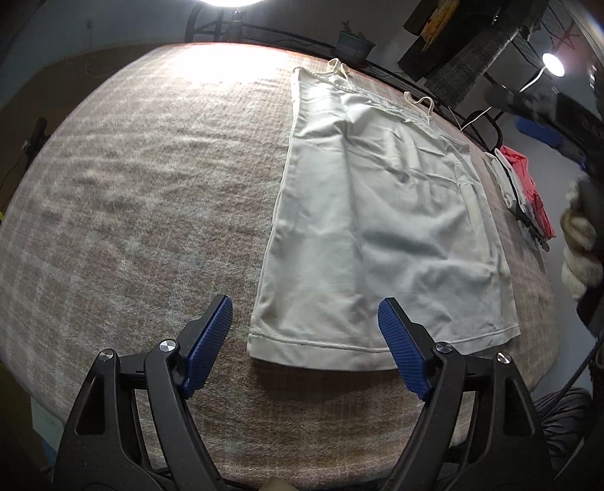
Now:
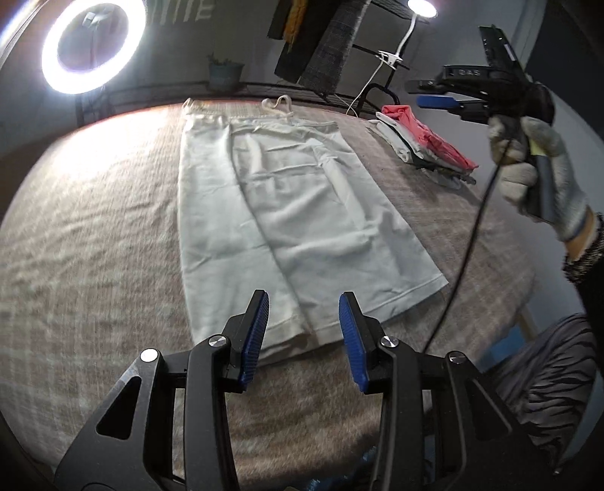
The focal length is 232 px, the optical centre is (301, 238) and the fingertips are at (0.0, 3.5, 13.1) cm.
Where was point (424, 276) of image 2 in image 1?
[510, 321]
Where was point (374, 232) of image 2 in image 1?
[494, 269]
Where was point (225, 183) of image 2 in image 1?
[388, 167]
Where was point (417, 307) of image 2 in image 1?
[501, 346]
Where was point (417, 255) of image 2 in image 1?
[509, 301]
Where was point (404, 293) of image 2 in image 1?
[499, 331]
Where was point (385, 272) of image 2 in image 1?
[493, 308]
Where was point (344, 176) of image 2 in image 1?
[478, 206]
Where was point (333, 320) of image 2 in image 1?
[456, 338]
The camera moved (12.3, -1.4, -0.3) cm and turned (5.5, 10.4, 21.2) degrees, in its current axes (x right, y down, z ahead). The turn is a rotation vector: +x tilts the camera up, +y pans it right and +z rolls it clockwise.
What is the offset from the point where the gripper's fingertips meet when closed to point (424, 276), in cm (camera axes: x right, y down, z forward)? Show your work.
Match in image 1: (510, 321)
Lens distortion: too large to triangulate
Depth ≈ 25.7 cm
Right of the camera ≈ 15.3 cm
Down from the camera ≈ 4.7 cm
Offset = (right, down, depth) - fingertips = (15.3, 4.7, 25.7) - (0.0, 3.5, 13.1) = (15.3, 1.2, 12.6) cm
Between the fingers? no
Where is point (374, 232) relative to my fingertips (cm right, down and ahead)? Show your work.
Match in image 1: (494, 269)
Lens distortion: too large to triangulate
Depth ≈ 26.9 cm
Right of the camera ≈ 8.7 cm
Down from the camera ≈ -0.8 cm
Offset = (right, down, depth) - fingertips = (8.7, -0.8, 26.9) - (0.0, 3.5, 13.1) = (8.7, -4.3, 13.8) cm
Between the fingers? no
